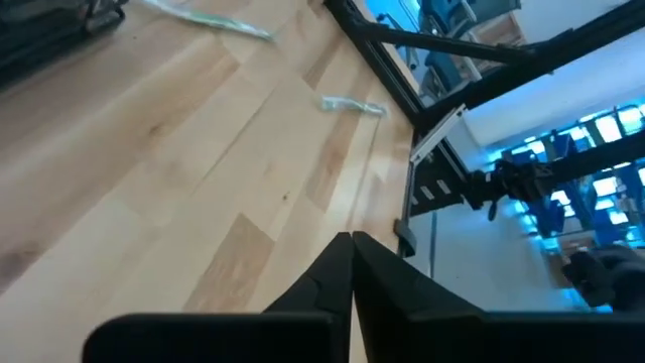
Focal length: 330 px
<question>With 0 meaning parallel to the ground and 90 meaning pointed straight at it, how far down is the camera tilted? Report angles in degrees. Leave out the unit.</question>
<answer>38</answer>
